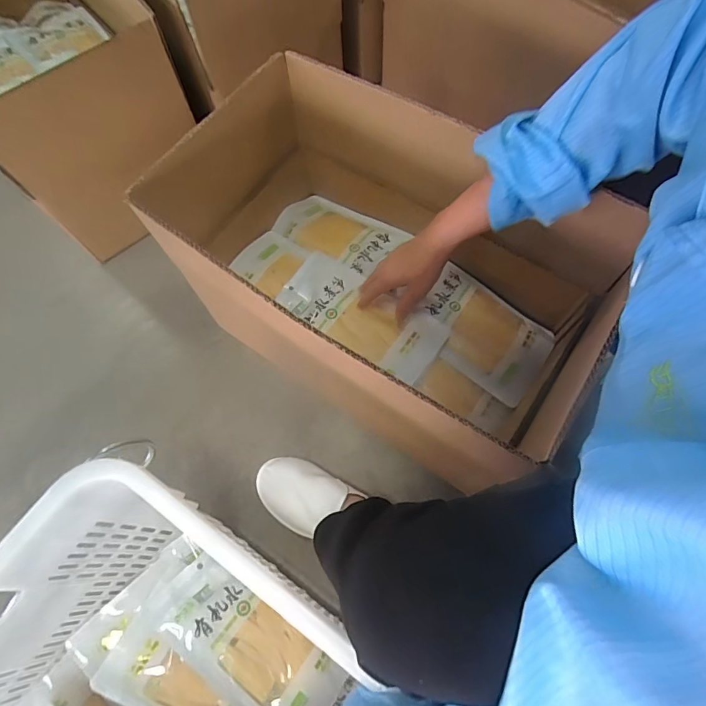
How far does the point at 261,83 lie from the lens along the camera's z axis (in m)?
0.604

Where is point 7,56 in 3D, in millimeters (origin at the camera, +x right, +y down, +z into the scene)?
(-658, -565, 843)

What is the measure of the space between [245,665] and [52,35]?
1137mm

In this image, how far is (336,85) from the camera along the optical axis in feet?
1.871

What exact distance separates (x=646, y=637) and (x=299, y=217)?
73.1 cm

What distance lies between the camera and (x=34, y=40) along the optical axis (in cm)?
84.8

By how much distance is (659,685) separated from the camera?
16.0cm

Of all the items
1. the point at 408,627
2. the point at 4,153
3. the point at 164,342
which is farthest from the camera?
the point at 164,342

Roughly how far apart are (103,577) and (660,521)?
0.639 m

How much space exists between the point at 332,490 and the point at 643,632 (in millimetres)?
473

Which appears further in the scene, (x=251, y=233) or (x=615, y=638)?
(x=251, y=233)

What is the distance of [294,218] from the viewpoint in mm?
779

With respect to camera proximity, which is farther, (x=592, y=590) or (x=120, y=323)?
(x=120, y=323)

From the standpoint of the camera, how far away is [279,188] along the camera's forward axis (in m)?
0.749

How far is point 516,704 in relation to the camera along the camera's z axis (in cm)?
21.8

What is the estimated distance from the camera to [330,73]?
572mm

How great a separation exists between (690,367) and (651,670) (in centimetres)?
14.4

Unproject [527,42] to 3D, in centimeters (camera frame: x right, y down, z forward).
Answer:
(42.4, -75.4, 107.2)

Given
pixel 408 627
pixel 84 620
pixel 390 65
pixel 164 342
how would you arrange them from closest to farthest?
pixel 408 627, pixel 84 620, pixel 164 342, pixel 390 65

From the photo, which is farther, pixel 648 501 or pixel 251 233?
pixel 251 233

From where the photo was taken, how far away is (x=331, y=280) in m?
0.692

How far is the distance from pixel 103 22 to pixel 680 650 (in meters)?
1.230

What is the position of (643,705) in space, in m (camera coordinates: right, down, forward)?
(0.106, 0.128, 0.161)
